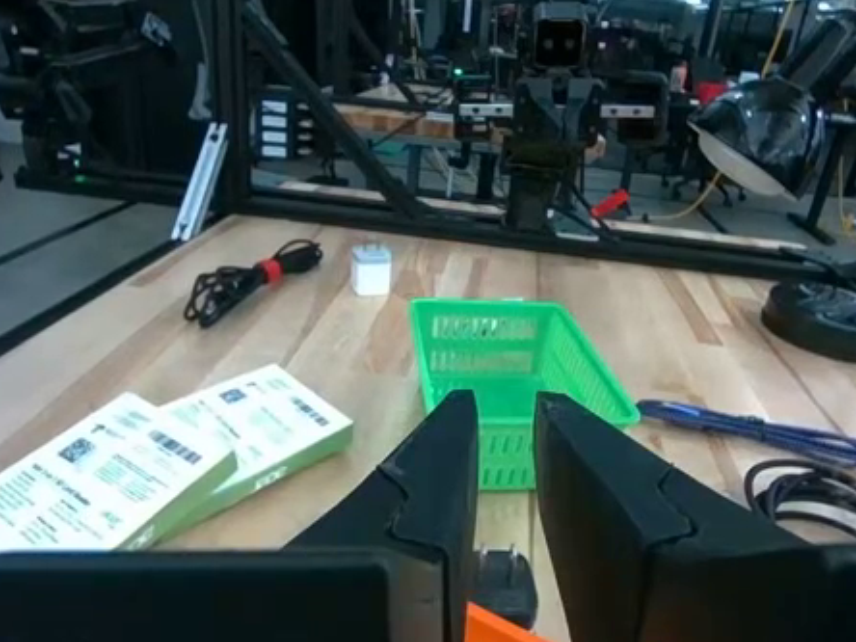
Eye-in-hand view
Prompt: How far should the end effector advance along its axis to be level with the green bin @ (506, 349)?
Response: 12.8 inches

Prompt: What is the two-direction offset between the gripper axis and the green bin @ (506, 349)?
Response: 1.0 inches right, 5.1 inches down

